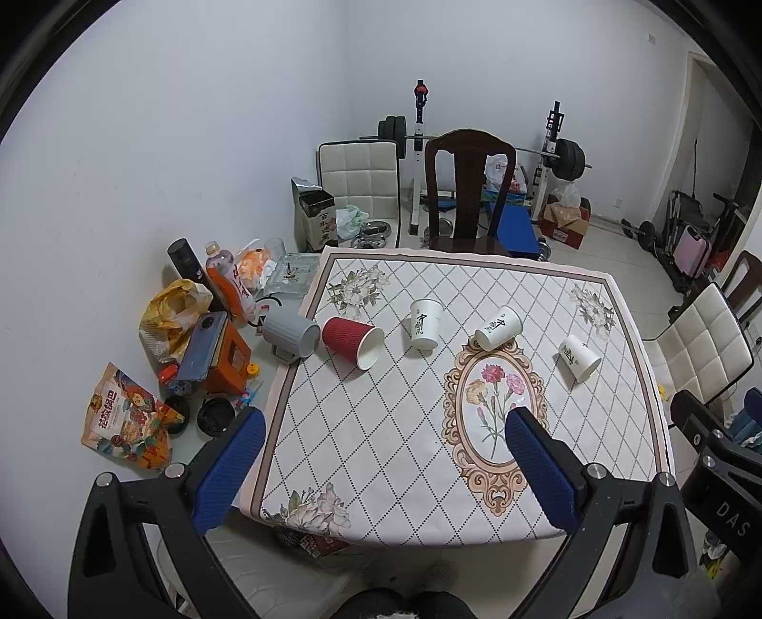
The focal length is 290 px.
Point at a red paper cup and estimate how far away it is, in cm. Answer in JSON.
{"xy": [353, 342], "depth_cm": 52.3}
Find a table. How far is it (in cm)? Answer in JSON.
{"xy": [381, 429], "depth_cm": 49.4}
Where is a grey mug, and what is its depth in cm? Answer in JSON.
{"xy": [292, 334], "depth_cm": 54.7}
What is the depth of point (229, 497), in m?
0.08
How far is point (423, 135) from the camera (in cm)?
170.8
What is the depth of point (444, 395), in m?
0.53
